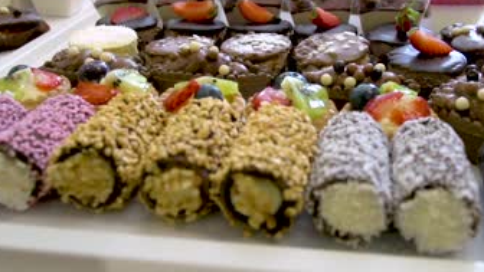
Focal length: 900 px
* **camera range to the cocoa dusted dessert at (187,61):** 20.8 inches.
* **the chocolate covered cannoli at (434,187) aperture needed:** 1.4 inches.
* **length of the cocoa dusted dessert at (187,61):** 2.3 inches.
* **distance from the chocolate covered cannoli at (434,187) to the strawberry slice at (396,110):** 3.0 inches.
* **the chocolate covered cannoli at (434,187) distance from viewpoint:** 15.2 inches.
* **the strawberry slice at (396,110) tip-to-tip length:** 1.3 inches.
